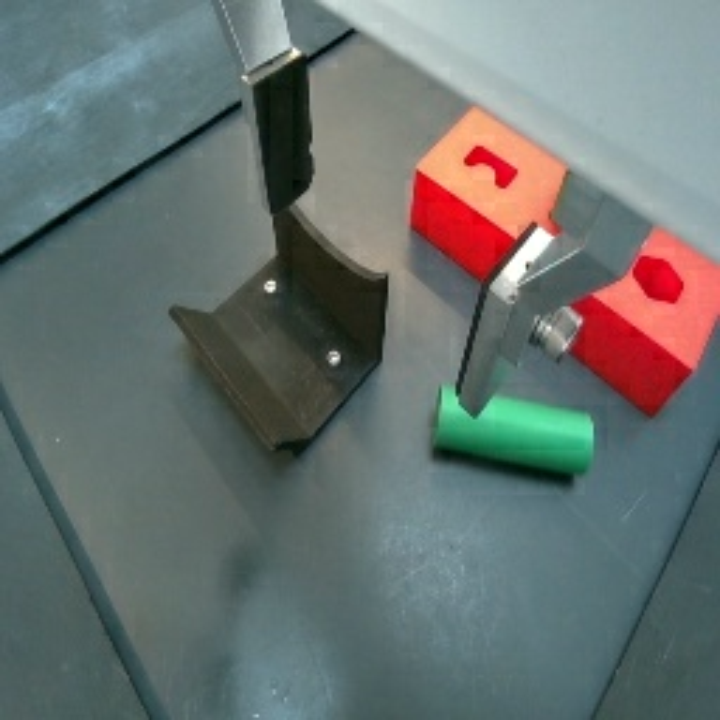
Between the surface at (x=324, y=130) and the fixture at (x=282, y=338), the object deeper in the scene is the surface at (x=324, y=130).
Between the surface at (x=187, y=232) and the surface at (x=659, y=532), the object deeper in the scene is the surface at (x=187, y=232).
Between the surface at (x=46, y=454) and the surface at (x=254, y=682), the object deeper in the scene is the surface at (x=46, y=454).
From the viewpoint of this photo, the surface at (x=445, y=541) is 28.5 centimeters away.
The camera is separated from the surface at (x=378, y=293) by 29.4 centimeters.
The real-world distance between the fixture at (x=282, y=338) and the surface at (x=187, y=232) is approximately 13.8 centimeters.
